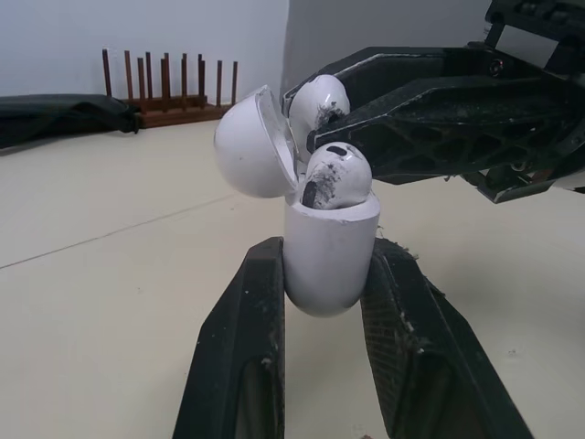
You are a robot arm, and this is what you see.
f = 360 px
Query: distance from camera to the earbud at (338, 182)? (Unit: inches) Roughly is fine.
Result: 3 inches
